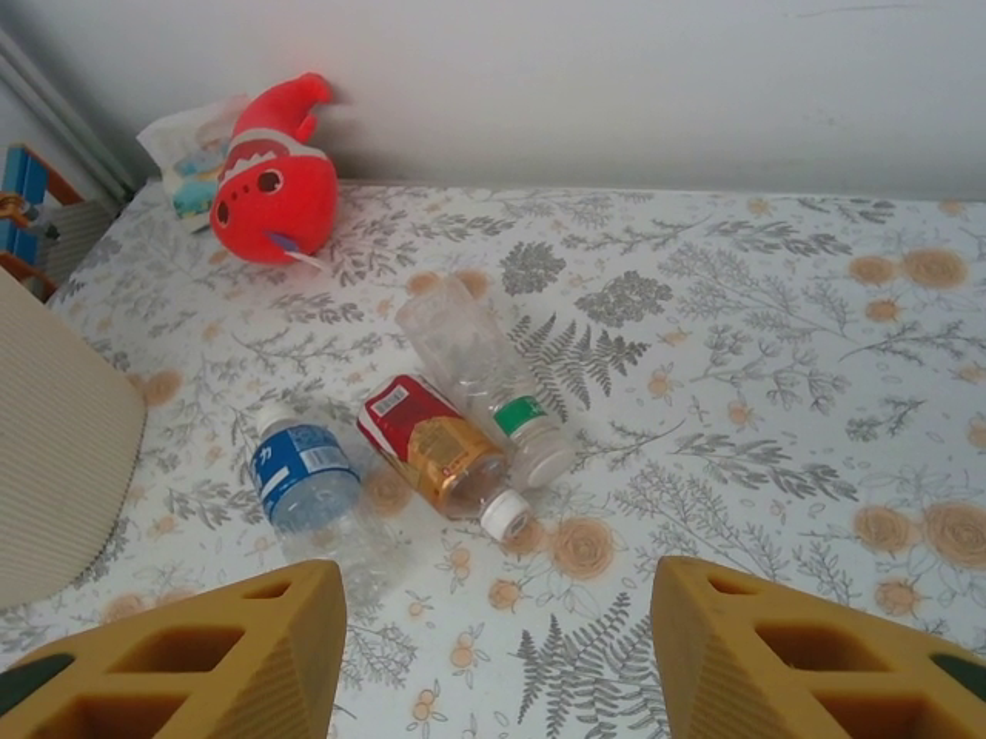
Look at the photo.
Copying the photo's arrangement of the green-capped bottle at <470, 354> and the blue-labelled bottle at <310, 478> onto a shelf, which side would the blue-labelled bottle at <310, 478> occupy, right or left?
=> left
Reading the scene right to left like a line of text, which comes first, the green-capped bottle at <470, 354> or the blue-labelled bottle at <310, 478>?
=> the green-capped bottle
Trimming the image upward from its lower edge, which of the green-capped bottle at <470, 354> or the blue-labelled bottle at <310, 478> is the last to be trimmed off?
=> the green-capped bottle
